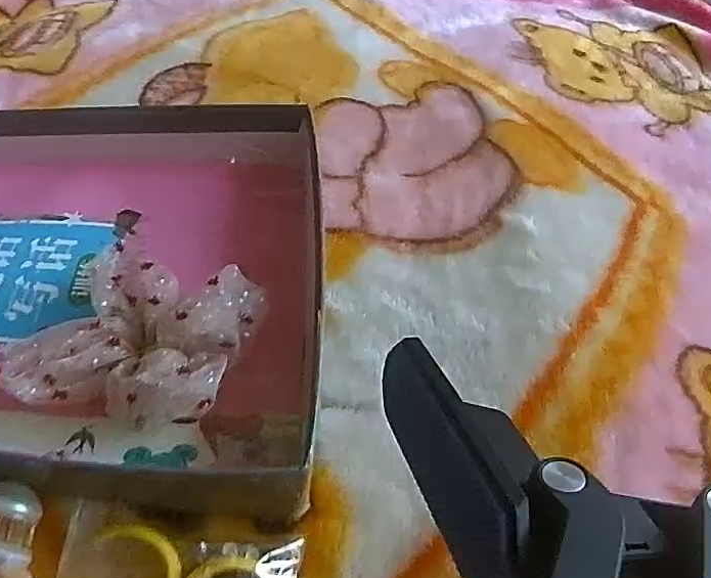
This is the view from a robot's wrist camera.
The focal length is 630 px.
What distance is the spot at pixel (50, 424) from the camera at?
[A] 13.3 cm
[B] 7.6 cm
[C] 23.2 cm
[C]
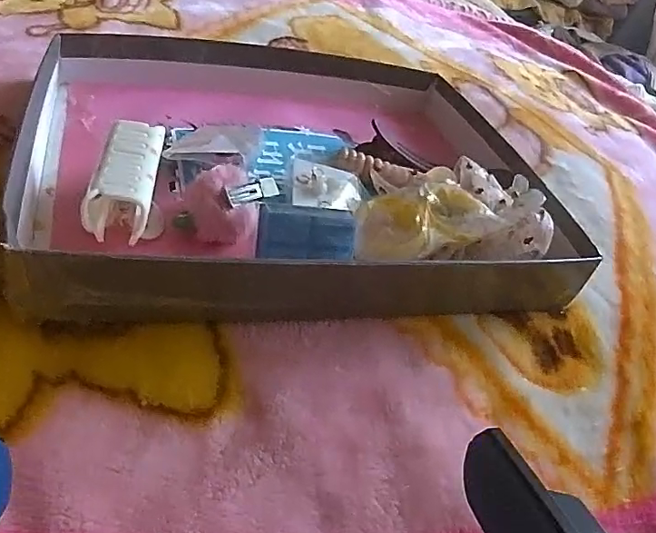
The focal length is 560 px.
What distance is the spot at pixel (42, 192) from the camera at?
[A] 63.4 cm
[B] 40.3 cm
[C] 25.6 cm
[C]
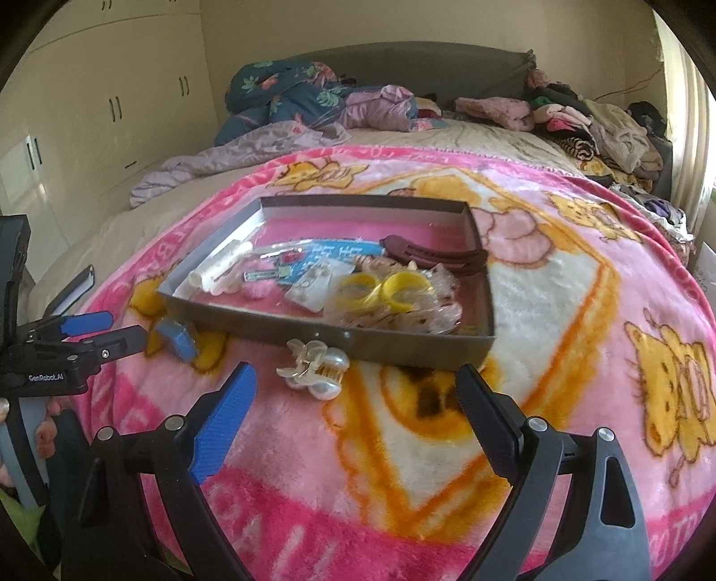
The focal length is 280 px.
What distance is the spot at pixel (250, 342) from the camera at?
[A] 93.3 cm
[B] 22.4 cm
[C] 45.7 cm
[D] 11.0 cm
[B]
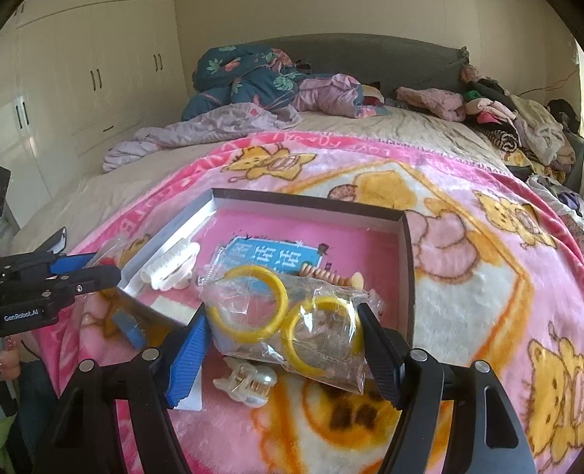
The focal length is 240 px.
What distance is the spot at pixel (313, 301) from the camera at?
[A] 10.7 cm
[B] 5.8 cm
[A]
